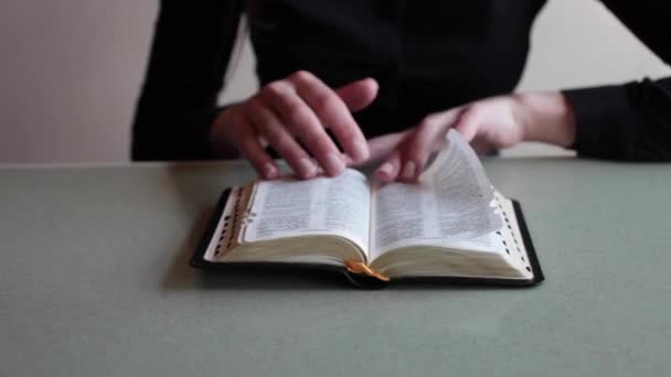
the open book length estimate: 21.5 centimetres
